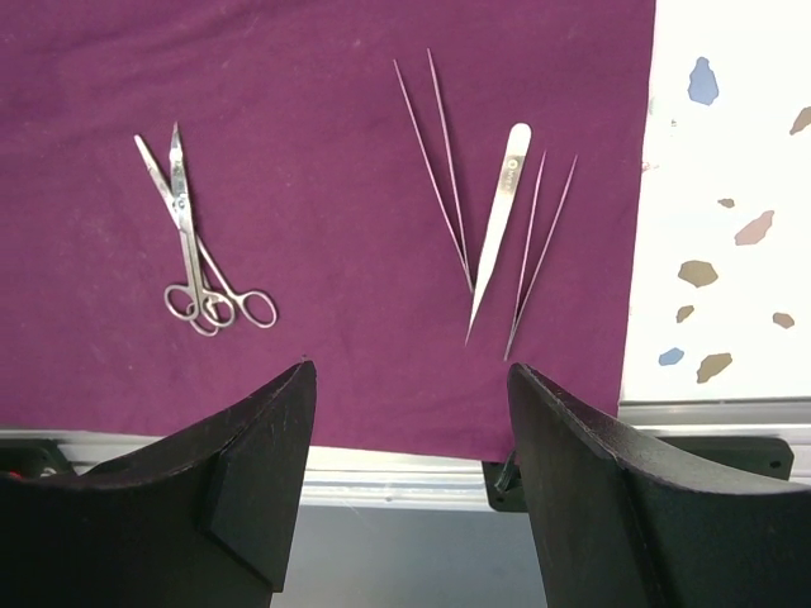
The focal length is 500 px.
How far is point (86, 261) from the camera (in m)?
0.35
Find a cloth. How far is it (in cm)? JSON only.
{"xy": [317, 209], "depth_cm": 29.4}
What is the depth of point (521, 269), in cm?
28.9
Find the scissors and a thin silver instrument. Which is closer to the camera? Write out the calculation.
Scissors: pixel (204, 298), depth ≈ 34.2 cm
Thin silver instrument: pixel (520, 133), depth ≈ 25.2 cm
Compare the depths: 25.2 < 34.2
Closer: thin silver instrument
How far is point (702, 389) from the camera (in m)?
0.31
